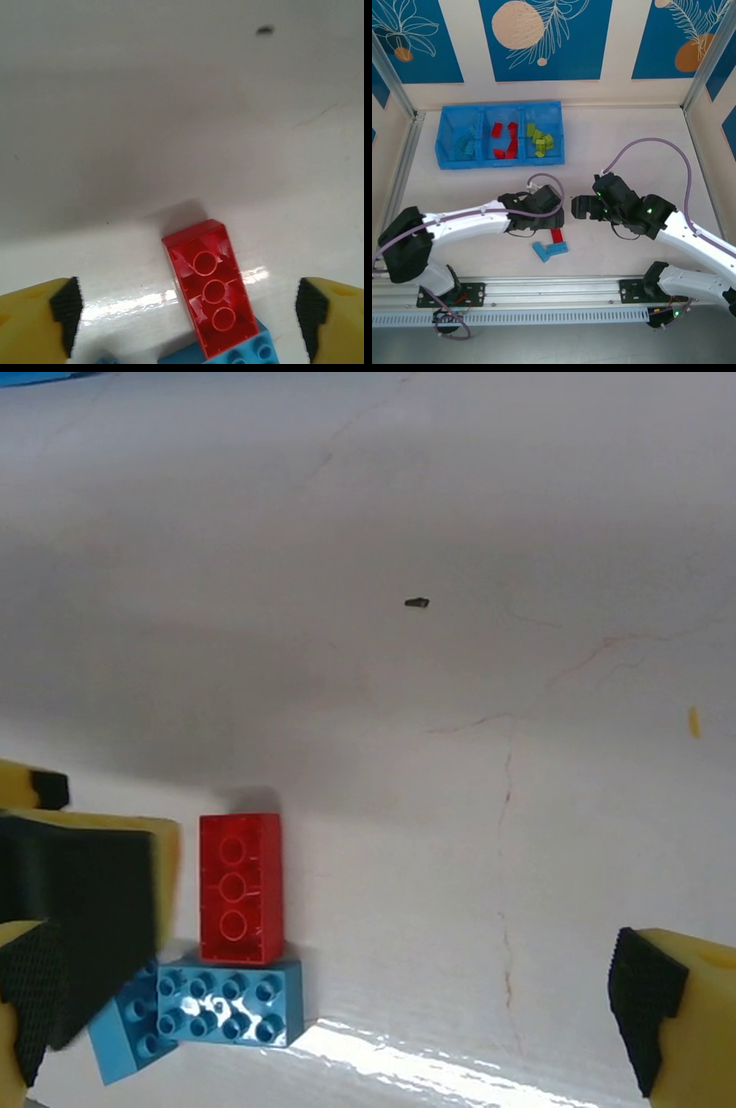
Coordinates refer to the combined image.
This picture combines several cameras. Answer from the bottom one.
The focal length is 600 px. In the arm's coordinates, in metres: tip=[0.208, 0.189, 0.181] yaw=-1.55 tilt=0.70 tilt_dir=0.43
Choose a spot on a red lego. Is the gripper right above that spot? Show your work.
Red lego: at (241, 889)
Where the gripper would land: (466, 883)
Gap right in the picture ≈ -0.094 m
Gap up in the picture ≈ -0.004 m
Picture right, in the arm's axes = (cos(yaw), sin(yaw)) = (cos(-1.55), sin(-1.55)) = (0.021, -1.000)
Picture up, in the arm's axes = (-sin(yaw), cos(yaw)) = (1.000, 0.021)
Move = gap right × picture right + gap up × picture up = -0.094 × (0.021, -1.000) + (-0.004) × (1.000, 0.021) = (-0.006, 0.094) m
New position = tip + move = (0.208, 0.189) + (-0.006, 0.094) = (0.202, 0.283) m
Length of the move = √((-0.006)² + 0.094²) = 0.094 m
Lined up (within 0.02 m)? 0.094 ≥ 0.02, so no
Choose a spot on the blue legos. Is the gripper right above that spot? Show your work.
Blue legos: at (226, 1004)
Where the gripper would land: (466, 883)
Gap right in the picture ≈ -0.101 m
Gap up in the picture ≈ -0.053 m
Picture right, in the arm's axes = (cos(yaw), sin(yaw)) = (cos(-1.55), sin(-1.55)) = (0.021, -1.000)
Picture up, in the arm's axes = (-sin(yaw), cos(yaw)) = (1.000, 0.021)
Move = gap right × picture right + gap up × picture up = -0.101 × (0.021, -1.000) + (-0.053) × (1.000, 0.021) = (-0.055, 0.100) m
New position = tip + move = (0.208, 0.189) + (-0.055, 0.100) = (0.153, 0.289) m
Length of the move = √((-0.055)² + 0.100²) = 0.114 m
Lined up (within 0.02 m)? 0.114 ≥ 0.02, so no
